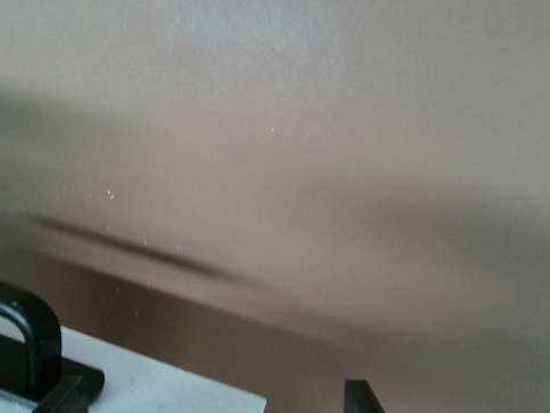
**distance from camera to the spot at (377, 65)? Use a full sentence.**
Seen from the camera, the spot at (377, 65) lies at a depth of 10.1 inches.

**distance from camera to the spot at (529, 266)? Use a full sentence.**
Seen from the camera, the spot at (529, 266) lies at a depth of 10.3 inches.

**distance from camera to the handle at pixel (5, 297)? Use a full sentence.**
Seen from the camera, the handle at pixel (5, 297) lies at a depth of 6.0 inches.

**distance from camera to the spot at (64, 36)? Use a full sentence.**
Seen from the camera, the spot at (64, 36) lies at a depth of 11.3 inches.

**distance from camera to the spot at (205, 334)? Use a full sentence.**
Seen from the camera, the spot at (205, 334) lies at a depth of 12.3 inches.

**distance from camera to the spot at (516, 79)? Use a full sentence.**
Seen from the camera, the spot at (516, 79) lies at a depth of 9.6 inches.

